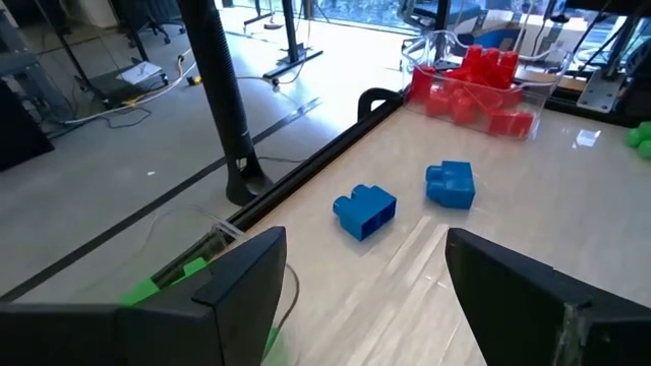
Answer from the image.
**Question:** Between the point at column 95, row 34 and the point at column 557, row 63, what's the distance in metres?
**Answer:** About 4.80 meters.

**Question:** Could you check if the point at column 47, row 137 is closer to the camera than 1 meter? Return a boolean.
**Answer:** False

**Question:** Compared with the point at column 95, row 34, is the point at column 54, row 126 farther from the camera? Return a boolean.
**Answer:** False

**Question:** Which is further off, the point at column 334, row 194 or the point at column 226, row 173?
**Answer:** The point at column 226, row 173 is further away.

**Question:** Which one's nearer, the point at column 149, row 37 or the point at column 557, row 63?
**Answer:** The point at column 557, row 63, it seems.

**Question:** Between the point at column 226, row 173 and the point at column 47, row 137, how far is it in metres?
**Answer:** Just about 1.45 meters.

